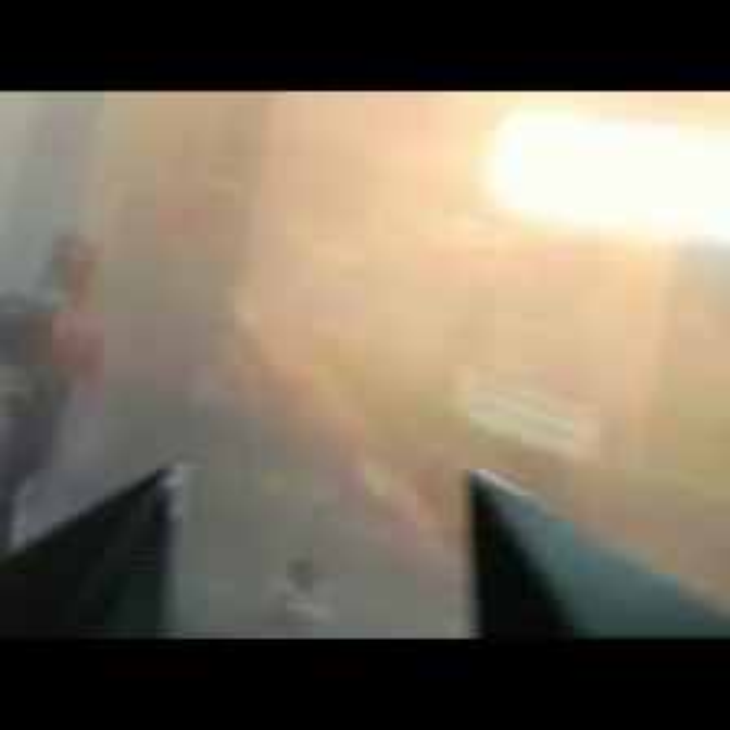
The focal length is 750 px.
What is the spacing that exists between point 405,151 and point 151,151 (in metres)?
0.14

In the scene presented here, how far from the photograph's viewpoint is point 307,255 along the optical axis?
1.254 feet

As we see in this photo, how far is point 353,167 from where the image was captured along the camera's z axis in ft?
1.25

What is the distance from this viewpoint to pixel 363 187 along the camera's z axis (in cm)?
38.0

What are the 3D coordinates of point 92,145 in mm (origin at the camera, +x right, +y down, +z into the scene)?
(-126, -147, 421)

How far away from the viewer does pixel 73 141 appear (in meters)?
0.42

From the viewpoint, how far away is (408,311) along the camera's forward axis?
1.206 feet

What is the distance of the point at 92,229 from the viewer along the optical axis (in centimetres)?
41.3

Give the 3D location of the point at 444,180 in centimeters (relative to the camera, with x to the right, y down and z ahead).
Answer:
(6.3, -11.2, 37.1)

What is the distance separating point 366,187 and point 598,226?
0.11m

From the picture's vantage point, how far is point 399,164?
377mm

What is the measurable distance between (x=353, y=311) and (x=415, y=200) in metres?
0.06

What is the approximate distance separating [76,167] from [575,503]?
32.0cm

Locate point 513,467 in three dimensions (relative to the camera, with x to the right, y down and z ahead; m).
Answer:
(0.091, 0.029, 0.347)

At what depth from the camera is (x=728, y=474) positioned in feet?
1.05

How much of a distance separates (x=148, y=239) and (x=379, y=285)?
0.13 metres

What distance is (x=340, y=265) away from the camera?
378 mm

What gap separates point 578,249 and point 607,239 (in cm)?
1.3
